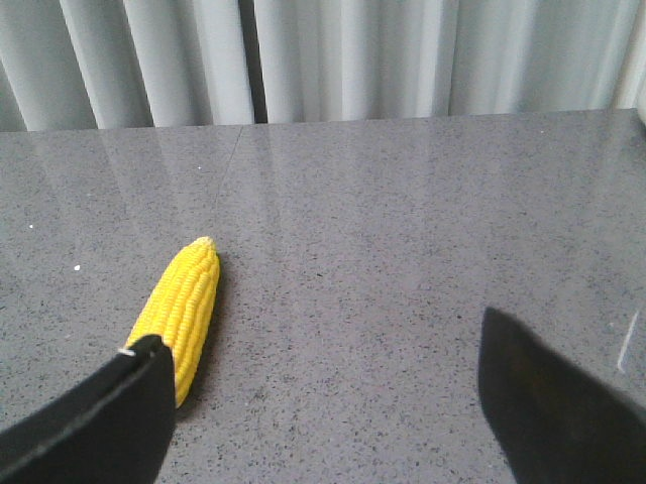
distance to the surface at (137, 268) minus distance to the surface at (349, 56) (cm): -23
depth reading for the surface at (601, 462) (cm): 7
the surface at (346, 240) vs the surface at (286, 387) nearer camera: surface at (286, 387)
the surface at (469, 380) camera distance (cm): 35
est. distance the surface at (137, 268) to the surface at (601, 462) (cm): 45
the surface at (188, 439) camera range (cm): 32
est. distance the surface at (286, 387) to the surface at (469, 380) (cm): 13
